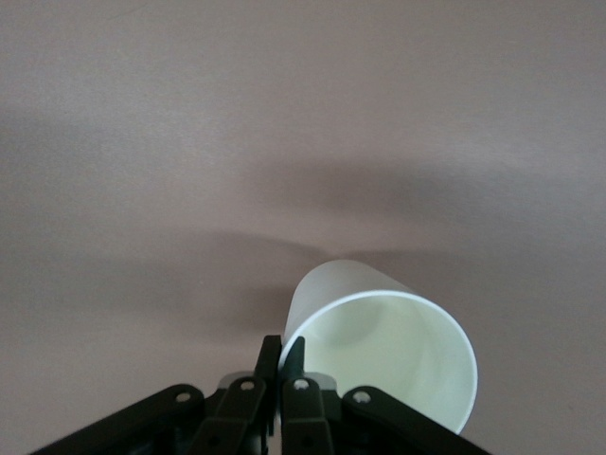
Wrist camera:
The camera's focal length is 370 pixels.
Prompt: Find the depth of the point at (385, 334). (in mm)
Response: Around 222 millimeters.

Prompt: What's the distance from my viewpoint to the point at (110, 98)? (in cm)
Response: About 21.3 centimeters from the camera.

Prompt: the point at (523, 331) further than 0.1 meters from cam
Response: yes

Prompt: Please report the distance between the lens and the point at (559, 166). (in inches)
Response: 9.2 inches from the camera.

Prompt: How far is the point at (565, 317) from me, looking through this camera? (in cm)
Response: Close to 25.5 centimeters.

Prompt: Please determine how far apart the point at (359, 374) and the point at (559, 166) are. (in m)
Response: I get 0.183 meters.

